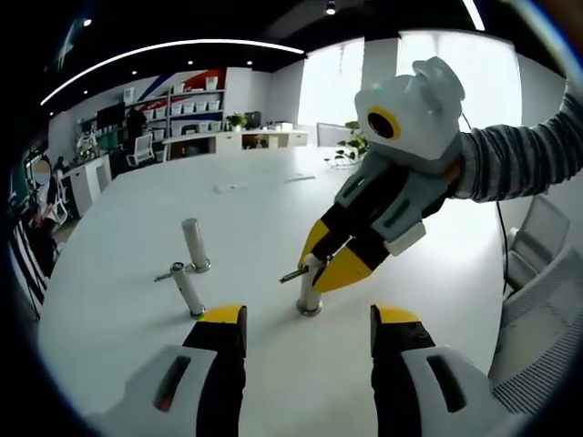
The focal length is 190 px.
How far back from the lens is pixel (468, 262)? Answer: About 10.1 inches.
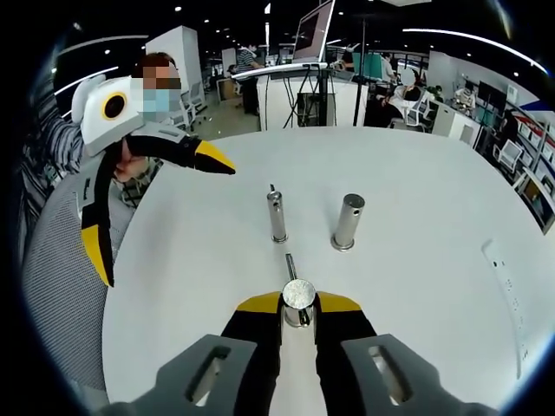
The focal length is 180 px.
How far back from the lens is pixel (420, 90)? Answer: About 57.9 inches.
